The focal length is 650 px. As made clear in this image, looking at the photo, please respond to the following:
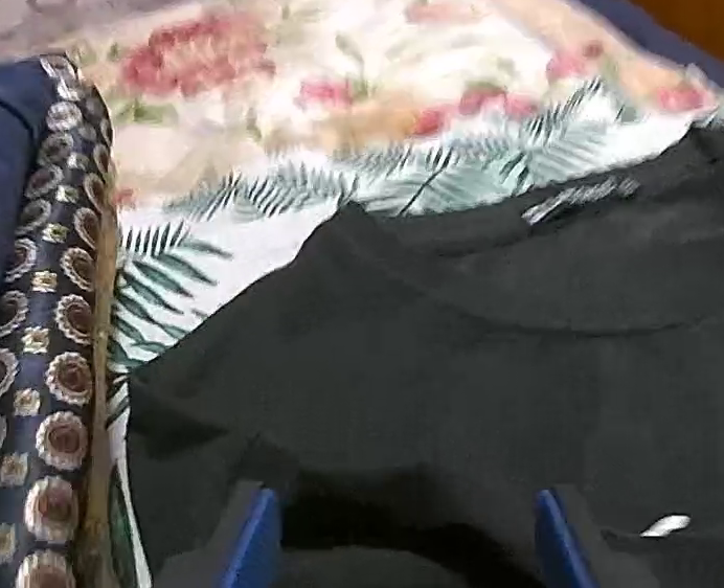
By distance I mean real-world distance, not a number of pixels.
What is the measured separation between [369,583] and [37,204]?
156 mm

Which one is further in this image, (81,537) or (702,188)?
(702,188)

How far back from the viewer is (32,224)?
185 mm

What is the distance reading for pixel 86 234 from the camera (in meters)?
0.193

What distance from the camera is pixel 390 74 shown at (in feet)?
3.007

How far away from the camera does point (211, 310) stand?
246 mm

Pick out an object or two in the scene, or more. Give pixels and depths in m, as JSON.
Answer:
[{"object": "black T-shirt", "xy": [627, 390], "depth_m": 0.198}]

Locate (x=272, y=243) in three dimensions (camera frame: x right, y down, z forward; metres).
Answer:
(-0.038, -0.022, 0.270)

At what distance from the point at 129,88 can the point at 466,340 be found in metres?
0.929

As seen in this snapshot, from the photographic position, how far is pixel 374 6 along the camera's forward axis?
110.8 cm

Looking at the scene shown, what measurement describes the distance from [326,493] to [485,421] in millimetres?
59

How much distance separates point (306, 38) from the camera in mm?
1029

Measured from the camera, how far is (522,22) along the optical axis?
1.032 m

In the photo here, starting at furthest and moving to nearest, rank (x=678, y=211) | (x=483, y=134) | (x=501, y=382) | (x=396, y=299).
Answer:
(x=483, y=134)
(x=678, y=211)
(x=396, y=299)
(x=501, y=382)

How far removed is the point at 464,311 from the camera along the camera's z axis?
8.92 inches

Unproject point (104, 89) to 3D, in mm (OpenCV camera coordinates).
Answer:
(-433, -344, 979)

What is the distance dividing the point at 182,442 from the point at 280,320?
6.1cm

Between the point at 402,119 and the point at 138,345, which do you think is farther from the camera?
the point at 402,119
